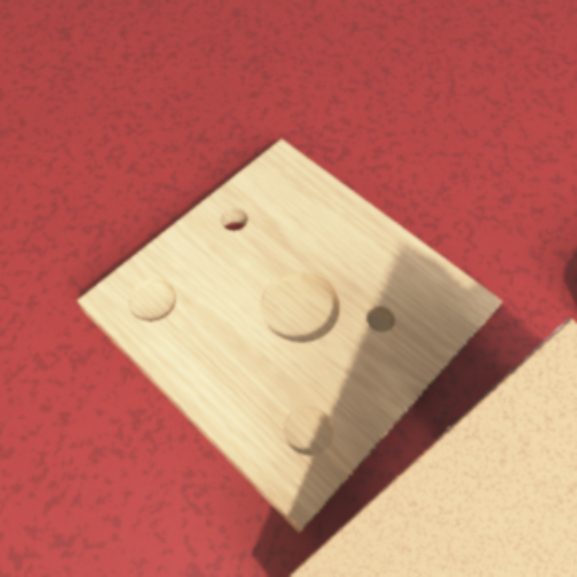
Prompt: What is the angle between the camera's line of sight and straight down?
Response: 28°.

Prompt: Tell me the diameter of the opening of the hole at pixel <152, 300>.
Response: 0.9 inches.

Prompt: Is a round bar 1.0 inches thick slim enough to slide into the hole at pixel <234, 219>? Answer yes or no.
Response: No.

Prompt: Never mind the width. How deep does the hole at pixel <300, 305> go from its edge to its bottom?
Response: 0.3 inches.

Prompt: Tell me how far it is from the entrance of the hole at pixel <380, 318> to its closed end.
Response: 0.4 inches.

